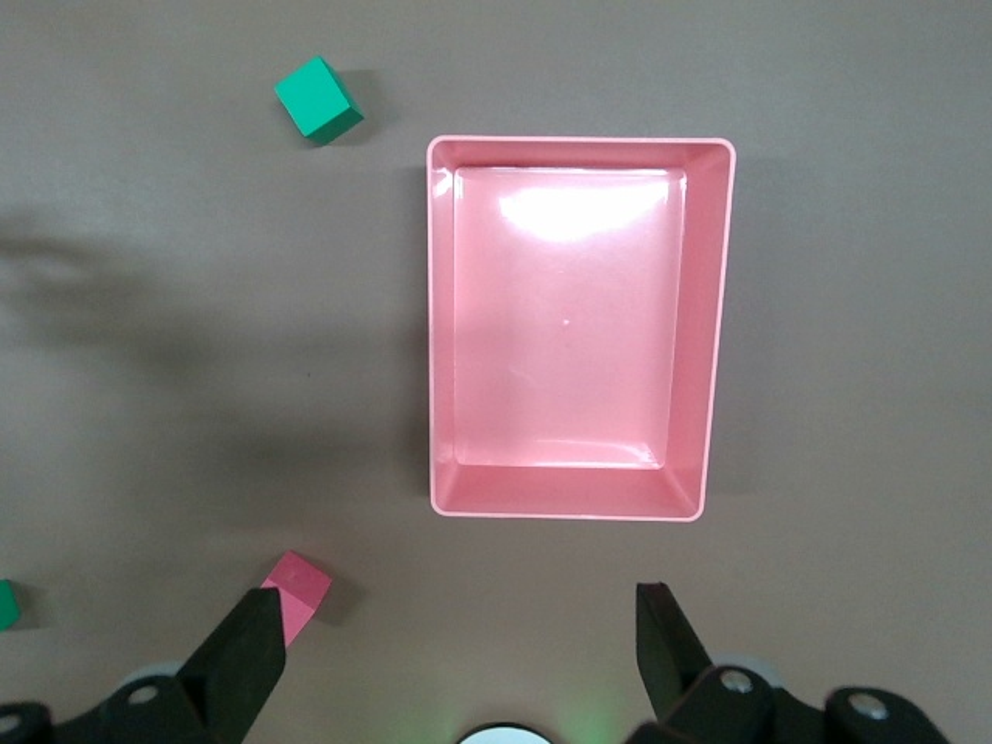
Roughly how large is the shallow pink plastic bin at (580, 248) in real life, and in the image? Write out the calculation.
True size ≈ 32.5 cm
Edges: (576, 517), (581, 139)
Apparent size = √((581 - 576)² + (517 - 139)²) = 378 px
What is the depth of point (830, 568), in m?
0.645
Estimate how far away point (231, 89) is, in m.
0.557
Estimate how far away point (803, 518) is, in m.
0.633
